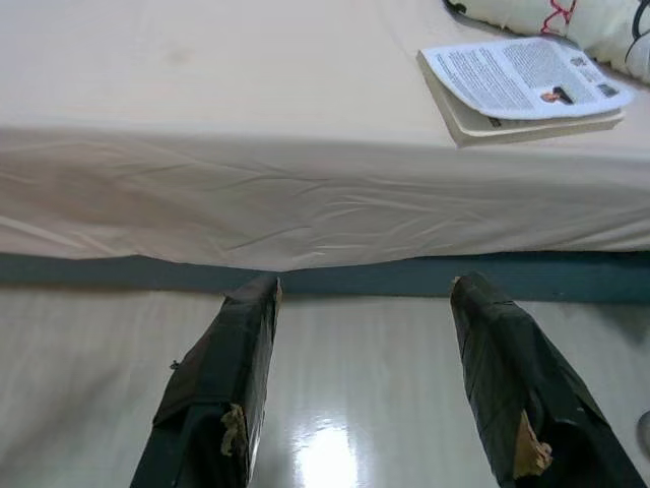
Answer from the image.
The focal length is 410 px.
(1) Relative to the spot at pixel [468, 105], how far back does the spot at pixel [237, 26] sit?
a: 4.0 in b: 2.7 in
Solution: b
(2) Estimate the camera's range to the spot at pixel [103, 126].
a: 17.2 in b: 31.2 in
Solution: a
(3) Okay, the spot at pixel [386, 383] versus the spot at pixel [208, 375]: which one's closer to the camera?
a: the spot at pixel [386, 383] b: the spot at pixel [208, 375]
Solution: b
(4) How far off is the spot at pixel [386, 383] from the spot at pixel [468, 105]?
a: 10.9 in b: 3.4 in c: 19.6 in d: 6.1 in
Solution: c
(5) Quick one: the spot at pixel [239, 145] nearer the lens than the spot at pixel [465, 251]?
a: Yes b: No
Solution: a
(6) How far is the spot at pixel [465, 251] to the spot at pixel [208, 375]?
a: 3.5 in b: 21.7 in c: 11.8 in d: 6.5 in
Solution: b
